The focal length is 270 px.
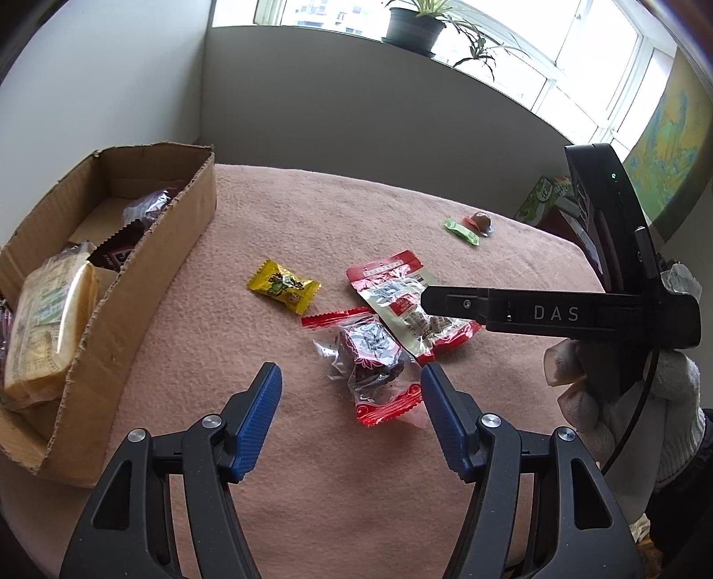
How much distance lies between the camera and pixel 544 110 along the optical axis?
3.597 ft

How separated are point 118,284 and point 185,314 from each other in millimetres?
64

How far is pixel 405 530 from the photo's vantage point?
0.113 m

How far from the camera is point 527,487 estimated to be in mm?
138

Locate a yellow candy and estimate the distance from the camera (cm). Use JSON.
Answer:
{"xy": [285, 287], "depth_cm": 18.4}

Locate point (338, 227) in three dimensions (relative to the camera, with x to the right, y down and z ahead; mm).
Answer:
(-13, -63, 247)

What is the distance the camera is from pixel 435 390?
9.1 cm

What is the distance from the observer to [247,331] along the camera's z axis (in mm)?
166

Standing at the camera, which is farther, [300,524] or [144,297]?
[144,297]

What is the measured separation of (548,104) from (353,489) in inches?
79.21

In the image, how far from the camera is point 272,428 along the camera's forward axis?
0.134m

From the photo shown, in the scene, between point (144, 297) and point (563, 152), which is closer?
point (144, 297)

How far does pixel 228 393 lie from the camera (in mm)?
138

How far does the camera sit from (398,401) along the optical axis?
0.133 m

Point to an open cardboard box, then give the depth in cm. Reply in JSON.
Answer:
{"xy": [147, 276], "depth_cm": 12.8}

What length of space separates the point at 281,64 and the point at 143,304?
628mm

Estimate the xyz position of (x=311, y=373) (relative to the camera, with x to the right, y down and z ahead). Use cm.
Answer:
(-2.5, 4.6, 16.1)

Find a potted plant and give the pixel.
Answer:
[414,26]

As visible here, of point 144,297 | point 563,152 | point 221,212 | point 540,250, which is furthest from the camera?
point 563,152

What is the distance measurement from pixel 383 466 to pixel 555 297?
0.126 m

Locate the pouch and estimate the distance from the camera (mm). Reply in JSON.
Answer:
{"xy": [401, 303], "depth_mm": 197}
